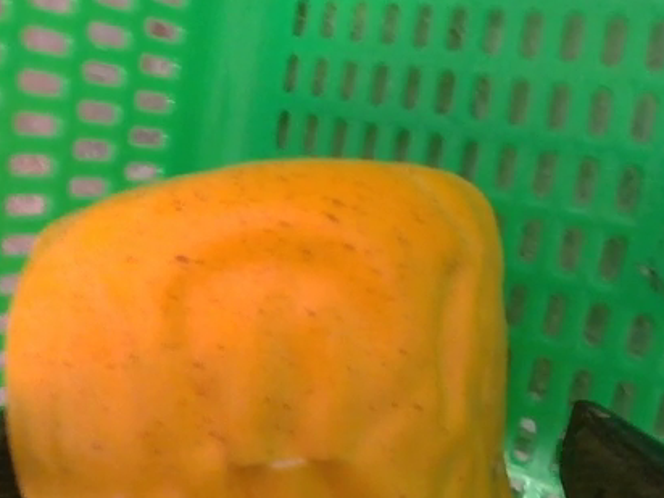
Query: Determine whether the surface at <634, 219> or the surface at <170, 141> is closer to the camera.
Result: surface at <634, 219>
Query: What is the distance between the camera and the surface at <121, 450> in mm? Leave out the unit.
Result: 73
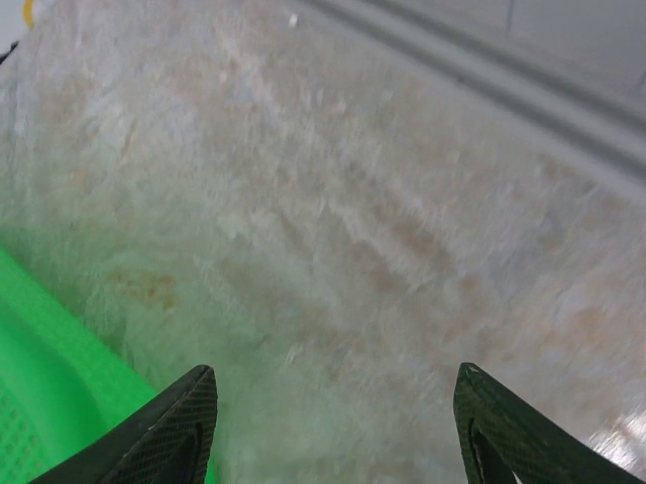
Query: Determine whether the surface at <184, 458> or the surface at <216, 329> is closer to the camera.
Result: surface at <184, 458>
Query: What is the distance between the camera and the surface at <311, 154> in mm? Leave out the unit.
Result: 210
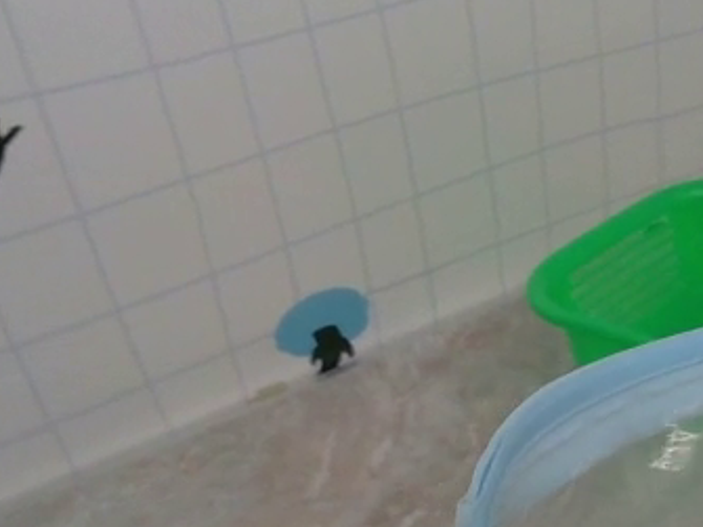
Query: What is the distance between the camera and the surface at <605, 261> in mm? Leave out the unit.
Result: 631
